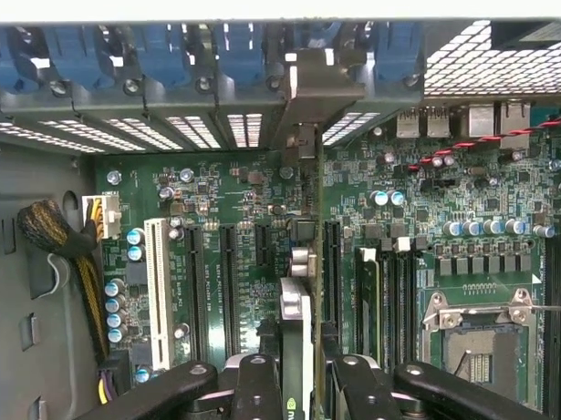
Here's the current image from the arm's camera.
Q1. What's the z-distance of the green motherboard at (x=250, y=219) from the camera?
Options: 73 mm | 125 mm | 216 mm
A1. 216 mm

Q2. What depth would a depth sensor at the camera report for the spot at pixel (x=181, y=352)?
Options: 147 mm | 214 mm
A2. 214 mm

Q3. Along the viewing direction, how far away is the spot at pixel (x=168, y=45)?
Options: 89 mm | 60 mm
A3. 89 mm

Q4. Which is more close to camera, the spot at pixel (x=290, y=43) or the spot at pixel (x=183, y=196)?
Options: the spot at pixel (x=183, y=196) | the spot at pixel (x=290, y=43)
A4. the spot at pixel (x=290, y=43)

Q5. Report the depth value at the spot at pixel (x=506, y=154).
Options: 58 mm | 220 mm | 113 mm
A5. 220 mm

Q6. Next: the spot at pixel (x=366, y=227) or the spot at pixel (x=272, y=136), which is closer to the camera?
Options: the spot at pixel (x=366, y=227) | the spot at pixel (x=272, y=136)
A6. the spot at pixel (x=272, y=136)

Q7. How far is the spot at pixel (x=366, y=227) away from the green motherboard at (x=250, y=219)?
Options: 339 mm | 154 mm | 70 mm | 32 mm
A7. 70 mm

